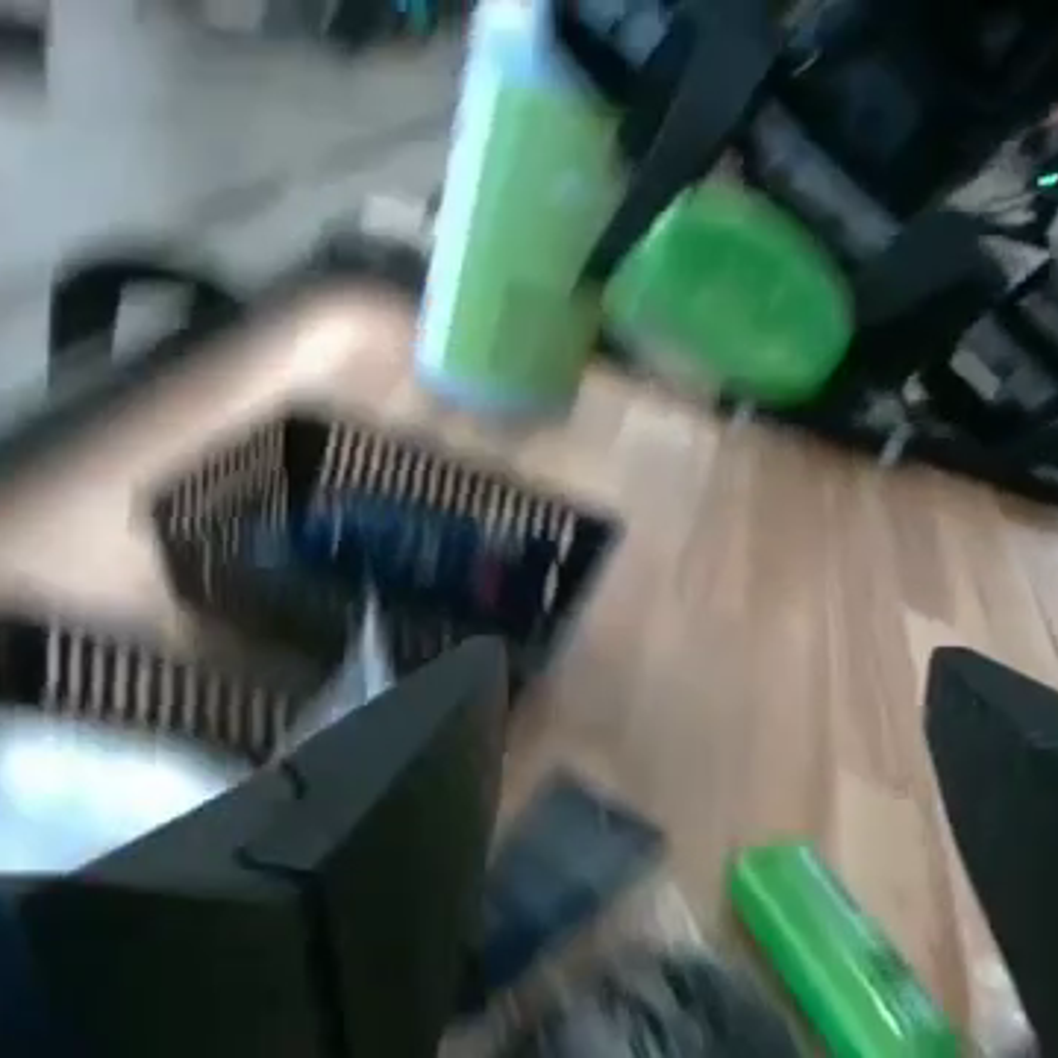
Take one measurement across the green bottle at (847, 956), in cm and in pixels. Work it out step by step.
Physical size ≈ 3.2 cm
Opposite edges: (795, 996), (880, 933)
Size in pixels = √((880 − 795)² + (996 − 933)²) = 106 px
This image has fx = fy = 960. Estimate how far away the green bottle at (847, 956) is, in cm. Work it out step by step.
Distance from the camera = focal length × physical size ÷ size in pixels = 960 × 3.2 ÷ 106 = 29.0 cm
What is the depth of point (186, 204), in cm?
315.5
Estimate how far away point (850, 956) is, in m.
0.281
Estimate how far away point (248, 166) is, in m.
3.625
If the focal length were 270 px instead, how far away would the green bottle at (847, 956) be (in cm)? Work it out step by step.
Distance from the camera = focal length × physical size ÷ size in pixels = 270 × 3.2 ÷ 106 = 8.2 cm
